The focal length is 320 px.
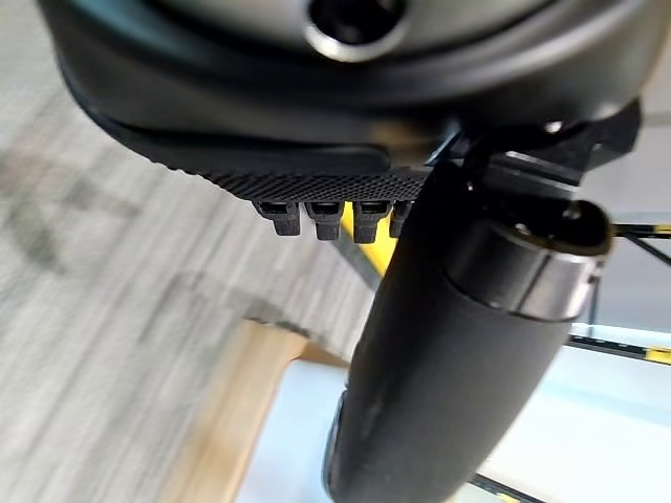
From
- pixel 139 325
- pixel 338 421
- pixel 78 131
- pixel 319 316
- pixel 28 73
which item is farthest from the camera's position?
pixel 319 316

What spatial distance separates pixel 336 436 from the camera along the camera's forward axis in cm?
10.5

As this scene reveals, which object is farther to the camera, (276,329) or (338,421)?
(276,329)

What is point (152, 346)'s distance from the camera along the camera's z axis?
0.657 m

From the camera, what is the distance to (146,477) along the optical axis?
27.03 inches

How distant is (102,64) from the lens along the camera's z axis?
0.145 feet

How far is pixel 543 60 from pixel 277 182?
0.067 m

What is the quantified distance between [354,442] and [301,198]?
0.253 feet

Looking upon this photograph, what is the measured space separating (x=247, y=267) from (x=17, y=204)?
1.437ft

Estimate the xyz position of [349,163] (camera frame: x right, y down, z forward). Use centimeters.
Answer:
(0.0, -2.1, 6.3)

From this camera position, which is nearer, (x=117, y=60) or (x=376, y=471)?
(x=117, y=60)

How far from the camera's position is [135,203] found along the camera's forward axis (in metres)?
0.597

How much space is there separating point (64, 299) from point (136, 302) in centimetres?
11.2

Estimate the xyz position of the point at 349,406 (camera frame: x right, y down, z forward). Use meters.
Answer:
(0.000, 0.040, 0.093)

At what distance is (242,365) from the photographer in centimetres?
72.9

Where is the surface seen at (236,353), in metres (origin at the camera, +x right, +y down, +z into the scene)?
(-0.268, 0.202, 0.752)

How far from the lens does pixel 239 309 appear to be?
0.826 metres

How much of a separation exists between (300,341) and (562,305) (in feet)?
2.231

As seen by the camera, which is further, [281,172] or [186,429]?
[186,429]

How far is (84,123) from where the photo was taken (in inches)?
20.48

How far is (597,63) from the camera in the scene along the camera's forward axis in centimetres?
4.0

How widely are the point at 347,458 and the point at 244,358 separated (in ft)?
2.297

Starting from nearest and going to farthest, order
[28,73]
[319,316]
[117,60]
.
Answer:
[117,60] → [28,73] → [319,316]
